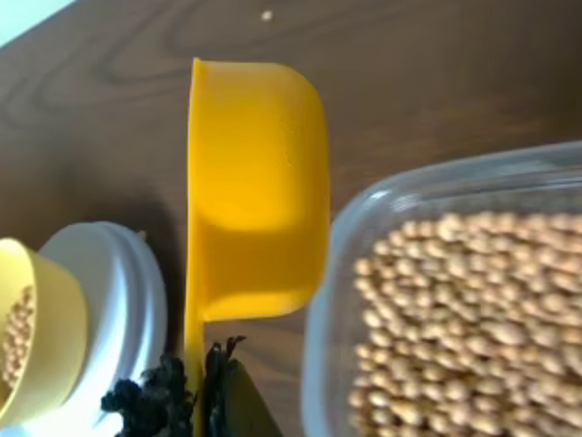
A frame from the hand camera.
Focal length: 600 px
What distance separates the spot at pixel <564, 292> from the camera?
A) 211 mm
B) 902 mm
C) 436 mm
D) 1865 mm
A) 211 mm
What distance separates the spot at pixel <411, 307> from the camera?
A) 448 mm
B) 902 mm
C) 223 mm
C) 223 mm
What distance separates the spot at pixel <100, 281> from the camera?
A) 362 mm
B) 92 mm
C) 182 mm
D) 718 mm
A) 362 mm
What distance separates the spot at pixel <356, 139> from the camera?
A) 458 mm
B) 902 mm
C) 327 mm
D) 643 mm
C) 327 mm
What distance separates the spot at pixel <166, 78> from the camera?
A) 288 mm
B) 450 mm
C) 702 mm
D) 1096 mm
B) 450 mm
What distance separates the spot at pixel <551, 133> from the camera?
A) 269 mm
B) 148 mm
A) 269 mm
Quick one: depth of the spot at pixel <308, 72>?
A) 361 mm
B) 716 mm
A) 361 mm
